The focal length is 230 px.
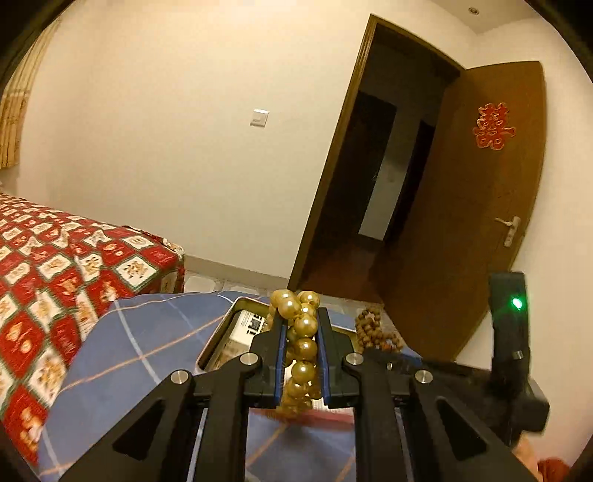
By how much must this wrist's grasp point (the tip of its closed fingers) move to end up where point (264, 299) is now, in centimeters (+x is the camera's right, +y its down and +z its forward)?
(-6.4, 4.6, 28.5)

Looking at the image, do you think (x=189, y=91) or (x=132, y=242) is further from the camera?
(x=189, y=91)

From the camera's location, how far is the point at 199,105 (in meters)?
1.031

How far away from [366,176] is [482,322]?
8.095ft

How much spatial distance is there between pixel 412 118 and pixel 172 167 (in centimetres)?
310.8

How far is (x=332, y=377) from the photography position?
0.236 feet

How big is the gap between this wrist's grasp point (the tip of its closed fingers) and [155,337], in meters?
0.241

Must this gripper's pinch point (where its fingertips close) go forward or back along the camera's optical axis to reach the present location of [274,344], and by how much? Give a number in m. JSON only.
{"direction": "back", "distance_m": 0.042}

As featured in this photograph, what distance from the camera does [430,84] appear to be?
2269 millimetres

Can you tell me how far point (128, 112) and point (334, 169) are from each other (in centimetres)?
143.4

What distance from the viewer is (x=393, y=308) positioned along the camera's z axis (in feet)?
5.287

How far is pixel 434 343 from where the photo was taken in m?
1.110

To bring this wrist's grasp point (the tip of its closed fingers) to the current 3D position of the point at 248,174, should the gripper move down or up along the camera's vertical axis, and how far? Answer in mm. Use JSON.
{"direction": "up", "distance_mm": 503}

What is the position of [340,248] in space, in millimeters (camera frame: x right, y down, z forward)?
(514, -90, 2797)

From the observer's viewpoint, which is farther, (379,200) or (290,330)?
(379,200)

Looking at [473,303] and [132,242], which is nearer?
[132,242]

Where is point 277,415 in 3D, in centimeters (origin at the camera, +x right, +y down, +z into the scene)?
(-2.3, 17.5, 20.5)

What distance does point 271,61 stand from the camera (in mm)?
964

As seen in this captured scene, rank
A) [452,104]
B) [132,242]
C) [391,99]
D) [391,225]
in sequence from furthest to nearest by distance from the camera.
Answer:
[391,225], [391,99], [452,104], [132,242]

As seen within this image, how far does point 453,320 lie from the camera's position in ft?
3.359

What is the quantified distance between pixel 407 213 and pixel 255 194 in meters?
2.601

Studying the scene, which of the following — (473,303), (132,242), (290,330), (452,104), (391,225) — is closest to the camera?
(290,330)

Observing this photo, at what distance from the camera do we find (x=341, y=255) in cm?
258.8

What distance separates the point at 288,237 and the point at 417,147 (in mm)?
2629

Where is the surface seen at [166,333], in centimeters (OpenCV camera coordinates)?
(-18.4, 10.8, 26.6)

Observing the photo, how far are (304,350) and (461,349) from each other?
4.218 ft

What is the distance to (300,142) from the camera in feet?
3.921
